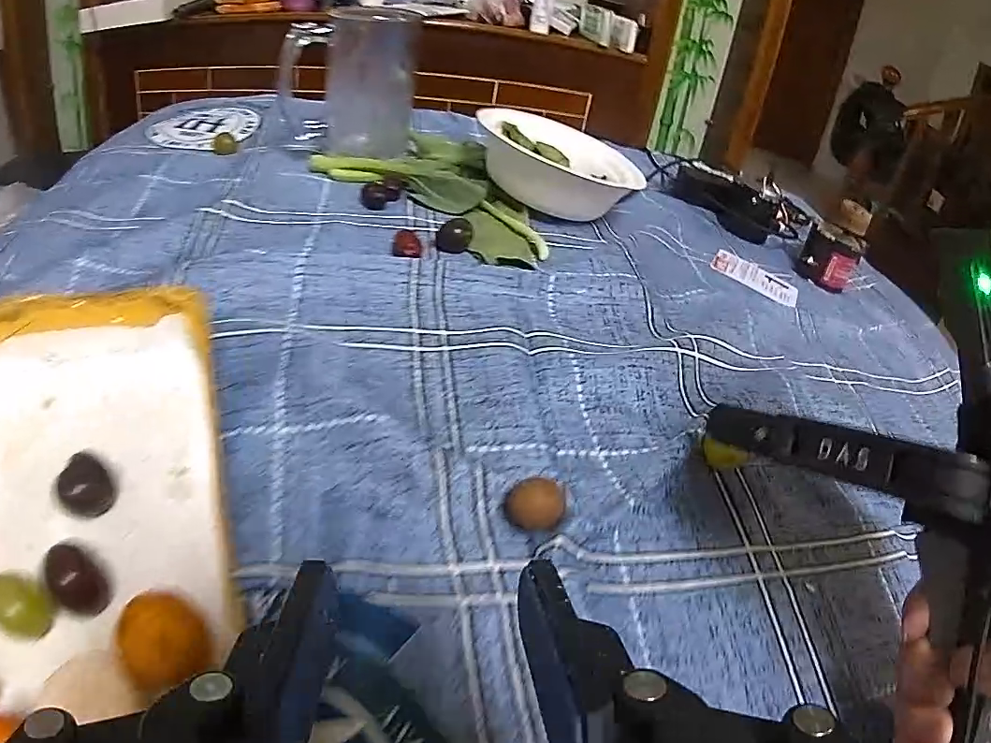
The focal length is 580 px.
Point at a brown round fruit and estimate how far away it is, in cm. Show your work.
Location: (536, 502)
Opposite edges: (508, 490), (564, 521)
Size in the image = sqrt((564 - 508)^2 + (521 - 490)^2) = 64 px
Physical size: about 2.6 cm
Distance = focal length * physical size / size in the image = 580 * 2.6 / 64 = 23.6 cm
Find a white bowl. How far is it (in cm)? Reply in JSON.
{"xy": [561, 175], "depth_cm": 38.9}
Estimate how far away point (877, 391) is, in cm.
34.7
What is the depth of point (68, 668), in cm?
13.9
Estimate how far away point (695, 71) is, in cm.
105.9
